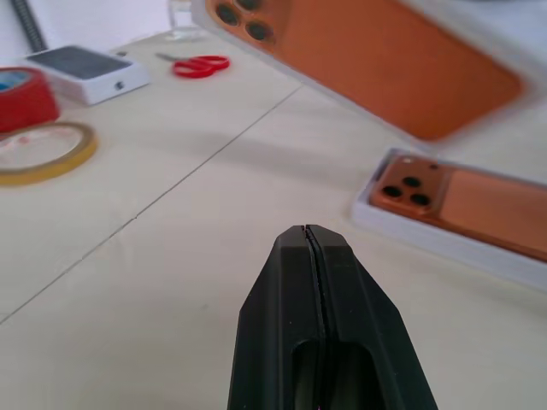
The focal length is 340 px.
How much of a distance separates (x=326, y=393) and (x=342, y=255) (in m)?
0.03

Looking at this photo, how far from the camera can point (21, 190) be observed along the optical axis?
0.29m

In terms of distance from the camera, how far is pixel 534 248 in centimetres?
19.7

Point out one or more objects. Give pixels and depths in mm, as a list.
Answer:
- shallow white box (409,231): 226 mm

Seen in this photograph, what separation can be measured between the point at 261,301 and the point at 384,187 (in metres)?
0.20

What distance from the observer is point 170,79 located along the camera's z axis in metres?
0.49

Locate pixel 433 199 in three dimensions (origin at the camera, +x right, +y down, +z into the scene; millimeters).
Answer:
(111, -5, 232)

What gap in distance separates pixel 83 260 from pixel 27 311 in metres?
0.04

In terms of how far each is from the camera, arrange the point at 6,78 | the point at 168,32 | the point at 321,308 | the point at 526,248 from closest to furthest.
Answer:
the point at 321,308 → the point at 526,248 → the point at 6,78 → the point at 168,32

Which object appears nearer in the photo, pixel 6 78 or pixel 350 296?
pixel 350 296

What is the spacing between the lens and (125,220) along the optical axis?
256 millimetres

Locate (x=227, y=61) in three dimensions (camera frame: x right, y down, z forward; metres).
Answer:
(-0.072, -0.224, 0.520)

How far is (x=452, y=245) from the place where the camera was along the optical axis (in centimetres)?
21.6

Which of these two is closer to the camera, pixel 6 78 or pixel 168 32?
pixel 6 78

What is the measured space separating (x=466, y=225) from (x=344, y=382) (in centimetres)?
18.9

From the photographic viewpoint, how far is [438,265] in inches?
8.31

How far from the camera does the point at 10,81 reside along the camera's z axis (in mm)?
389

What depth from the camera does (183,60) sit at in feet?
1.82
